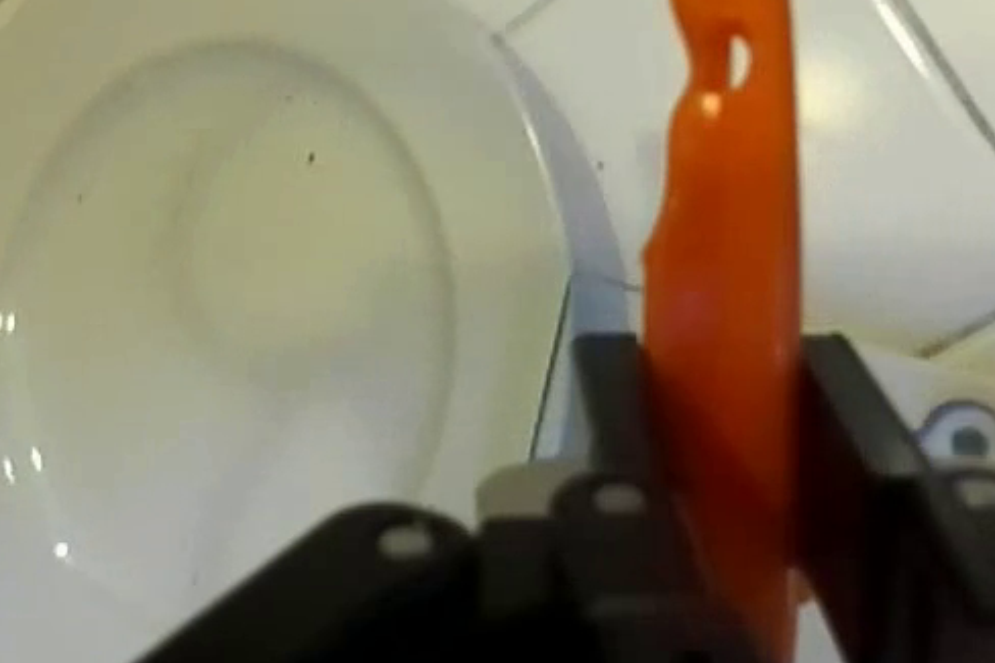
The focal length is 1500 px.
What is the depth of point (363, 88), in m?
0.341
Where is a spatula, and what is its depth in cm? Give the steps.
Pixel: (735, 223)
Endpoints: (643, 309), (800, 310)
Size in the image = √((800 - 643)² + (310 - 309)²) = 157 px
Physical size ≈ 1.7 cm
Distance = focal length · physical size / size in the image = 1500 · 1.7 / 157 = 16.2 cm
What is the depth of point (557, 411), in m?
0.308
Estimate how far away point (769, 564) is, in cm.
15.8
